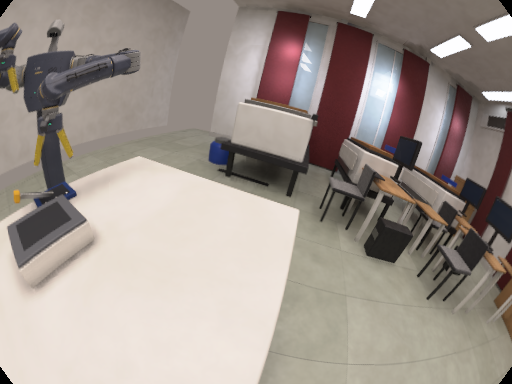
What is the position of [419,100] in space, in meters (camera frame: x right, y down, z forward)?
(4.133, -2.313, 3.017)

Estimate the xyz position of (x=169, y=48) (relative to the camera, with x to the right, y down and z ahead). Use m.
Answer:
(-2.679, -4.445, 4.139)

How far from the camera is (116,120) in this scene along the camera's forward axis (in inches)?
143.59

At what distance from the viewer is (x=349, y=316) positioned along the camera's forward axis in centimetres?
104.4

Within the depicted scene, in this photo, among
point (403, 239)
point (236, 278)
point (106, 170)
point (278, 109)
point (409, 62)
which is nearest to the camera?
point (236, 278)

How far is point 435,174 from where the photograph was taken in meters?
3.501

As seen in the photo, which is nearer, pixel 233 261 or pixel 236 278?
pixel 236 278

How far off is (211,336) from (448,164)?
639.6cm

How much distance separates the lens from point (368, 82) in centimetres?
350.4

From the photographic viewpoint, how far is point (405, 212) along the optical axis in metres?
1.636

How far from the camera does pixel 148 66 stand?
150.17 inches

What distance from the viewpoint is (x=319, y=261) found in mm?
1561

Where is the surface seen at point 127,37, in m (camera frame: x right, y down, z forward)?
(-3.153, -3.791, 2.657)

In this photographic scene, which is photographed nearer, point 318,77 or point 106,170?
point 106,170

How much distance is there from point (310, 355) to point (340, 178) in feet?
13.376

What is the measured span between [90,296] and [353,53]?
528.8cm

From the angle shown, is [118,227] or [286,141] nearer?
[118,227]

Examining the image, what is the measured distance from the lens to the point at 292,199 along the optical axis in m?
2.595

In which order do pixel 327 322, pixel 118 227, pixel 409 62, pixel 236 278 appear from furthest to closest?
pixel 409 62, pixel 327 322, pixel 118 227, pixel 236 278

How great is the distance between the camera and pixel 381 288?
4.300 feet

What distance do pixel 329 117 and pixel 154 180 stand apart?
4.326m

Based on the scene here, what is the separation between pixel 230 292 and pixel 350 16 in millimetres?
5517

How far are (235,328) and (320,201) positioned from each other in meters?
2.687
